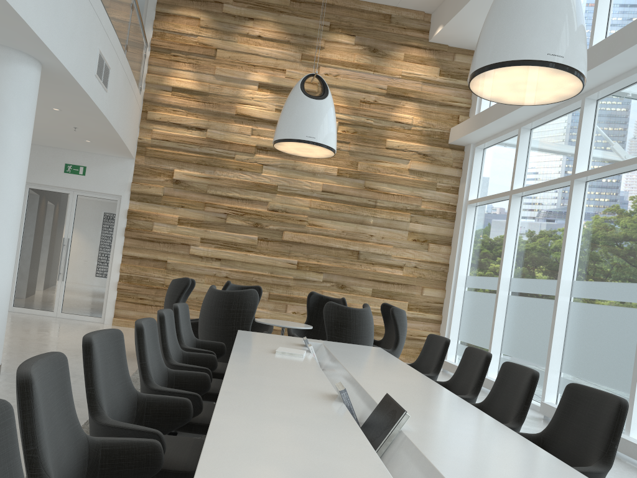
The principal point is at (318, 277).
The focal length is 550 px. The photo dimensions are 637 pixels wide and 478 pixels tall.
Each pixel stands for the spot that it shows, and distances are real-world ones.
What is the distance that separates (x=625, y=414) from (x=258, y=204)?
8297 mm

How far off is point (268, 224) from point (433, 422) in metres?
7.96

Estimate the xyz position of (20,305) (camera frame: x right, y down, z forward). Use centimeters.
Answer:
(-550, 53, 1020)

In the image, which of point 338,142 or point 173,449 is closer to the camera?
point 173,449

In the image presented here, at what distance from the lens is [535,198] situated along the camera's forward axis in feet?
27.7

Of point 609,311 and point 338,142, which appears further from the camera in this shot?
point 338,142

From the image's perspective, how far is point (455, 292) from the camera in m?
10.4

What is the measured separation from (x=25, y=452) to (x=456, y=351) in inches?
371

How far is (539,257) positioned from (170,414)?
666 cm

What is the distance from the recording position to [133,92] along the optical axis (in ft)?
29.6

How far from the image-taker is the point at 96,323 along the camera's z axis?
10084 mm

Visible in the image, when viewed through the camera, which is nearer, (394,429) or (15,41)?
(394,429)

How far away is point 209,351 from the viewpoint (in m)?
4.78

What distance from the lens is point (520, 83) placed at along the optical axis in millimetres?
4285

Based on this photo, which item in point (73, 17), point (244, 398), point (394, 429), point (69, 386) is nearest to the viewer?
point (69, 386)

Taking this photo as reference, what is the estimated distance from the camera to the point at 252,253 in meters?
10.4

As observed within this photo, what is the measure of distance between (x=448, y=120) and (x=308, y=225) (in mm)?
3377

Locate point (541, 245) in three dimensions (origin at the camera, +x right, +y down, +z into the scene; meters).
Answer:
(3.29, -0.47, 8.14)

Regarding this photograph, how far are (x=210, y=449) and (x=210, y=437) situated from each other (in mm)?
131

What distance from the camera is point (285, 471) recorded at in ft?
5.87

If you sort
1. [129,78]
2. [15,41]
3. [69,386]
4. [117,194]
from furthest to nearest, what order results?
1. [117,194]
2. [129,78]
3. [15,41]
4. [69,386]

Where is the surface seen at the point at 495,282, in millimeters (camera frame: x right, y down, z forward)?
(2990, 85, 9321)

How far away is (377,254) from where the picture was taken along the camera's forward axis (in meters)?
10.5
